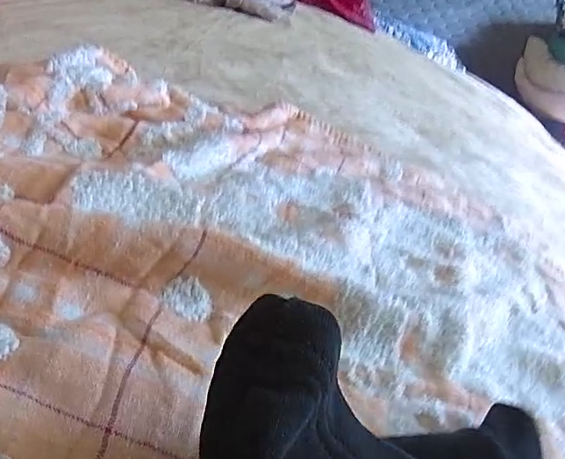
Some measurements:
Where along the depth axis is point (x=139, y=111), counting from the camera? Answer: About 33 cm.
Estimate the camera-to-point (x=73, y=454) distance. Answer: About 14 cm.
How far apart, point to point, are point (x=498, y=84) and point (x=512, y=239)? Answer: About 155 cm.
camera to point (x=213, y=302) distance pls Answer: About 22 cm.
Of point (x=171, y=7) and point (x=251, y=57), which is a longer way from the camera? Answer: Point (x=171, y=7).
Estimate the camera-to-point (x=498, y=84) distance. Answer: About 183 cm.
